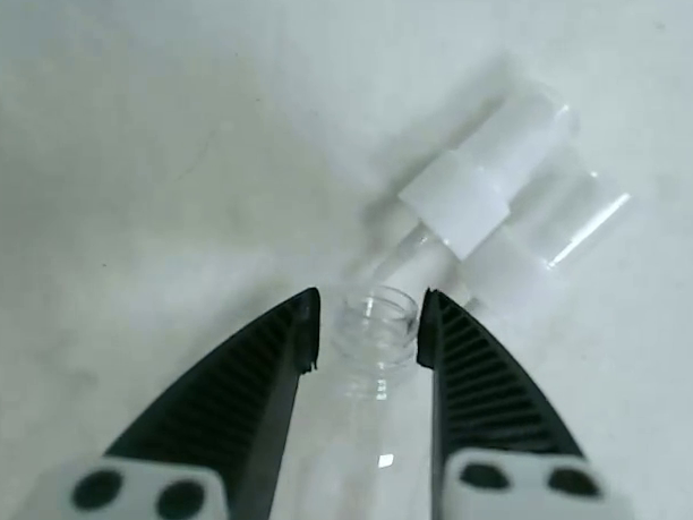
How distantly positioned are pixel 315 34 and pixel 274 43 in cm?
1.1

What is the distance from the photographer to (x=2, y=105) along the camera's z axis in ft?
0.445

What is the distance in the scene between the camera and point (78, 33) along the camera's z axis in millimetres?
131

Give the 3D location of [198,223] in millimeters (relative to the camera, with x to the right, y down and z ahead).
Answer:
(-41, -10, 144)

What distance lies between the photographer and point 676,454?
0.167 metres

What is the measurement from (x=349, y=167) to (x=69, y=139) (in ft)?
0.245

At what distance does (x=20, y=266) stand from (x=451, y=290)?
0.123 meters

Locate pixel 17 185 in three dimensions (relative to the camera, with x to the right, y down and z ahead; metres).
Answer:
(-0.089, -0.020, 0.141)

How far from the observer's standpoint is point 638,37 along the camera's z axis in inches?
5.14

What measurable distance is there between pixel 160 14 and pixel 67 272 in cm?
7.5

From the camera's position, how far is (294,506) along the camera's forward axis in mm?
170

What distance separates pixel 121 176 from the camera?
0.140 meters

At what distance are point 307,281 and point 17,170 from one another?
0.083 meters

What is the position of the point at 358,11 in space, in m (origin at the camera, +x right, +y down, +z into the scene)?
(0.003, -0.063, 0.129)

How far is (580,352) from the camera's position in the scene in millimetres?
156

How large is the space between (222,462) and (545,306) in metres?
0.104

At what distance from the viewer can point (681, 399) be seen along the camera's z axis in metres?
0.161

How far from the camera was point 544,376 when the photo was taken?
0.158 m
